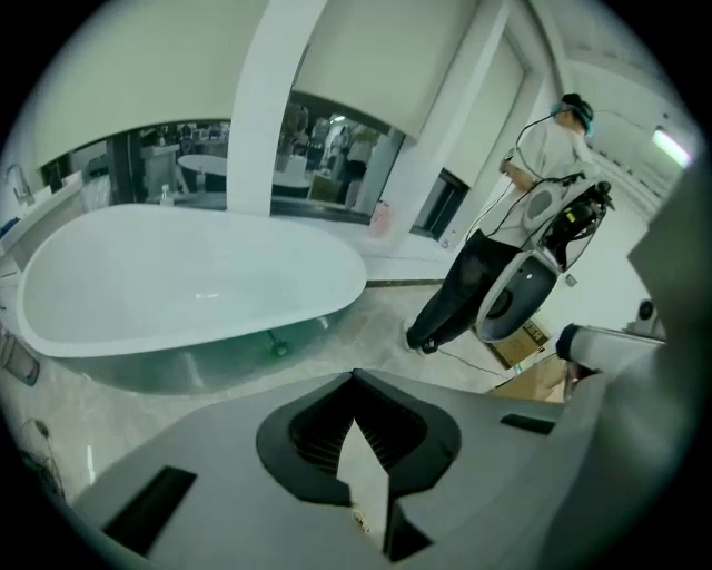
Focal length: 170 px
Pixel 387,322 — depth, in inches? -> 48.5 in
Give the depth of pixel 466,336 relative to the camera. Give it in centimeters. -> 142.0 cm
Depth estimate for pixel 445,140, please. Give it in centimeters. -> 72.5 cm
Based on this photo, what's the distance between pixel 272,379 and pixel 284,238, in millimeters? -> 679 mm
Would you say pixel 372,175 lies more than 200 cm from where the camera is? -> no
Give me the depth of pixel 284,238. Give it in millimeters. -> 766 mm
